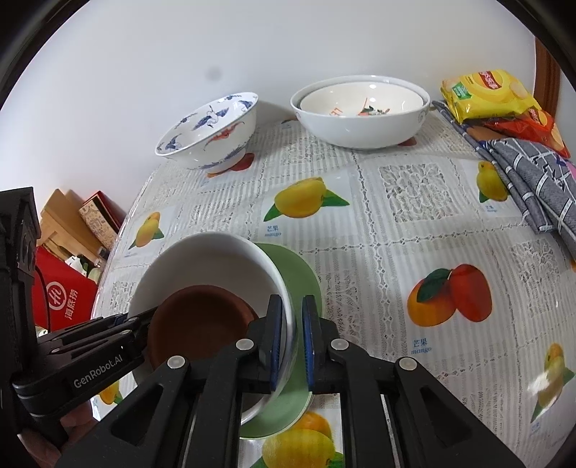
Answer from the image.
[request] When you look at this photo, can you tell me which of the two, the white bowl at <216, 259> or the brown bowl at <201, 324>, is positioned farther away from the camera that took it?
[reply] The white bowl.
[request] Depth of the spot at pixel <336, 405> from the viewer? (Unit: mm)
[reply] 127 mm.
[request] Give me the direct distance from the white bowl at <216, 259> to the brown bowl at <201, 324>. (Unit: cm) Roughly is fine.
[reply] 5 cm.
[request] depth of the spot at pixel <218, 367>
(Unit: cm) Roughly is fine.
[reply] 6 cm.
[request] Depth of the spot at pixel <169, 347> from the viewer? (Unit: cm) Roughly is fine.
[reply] 11 cm.
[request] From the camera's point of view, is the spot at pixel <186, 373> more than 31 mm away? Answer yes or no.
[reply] Yes.
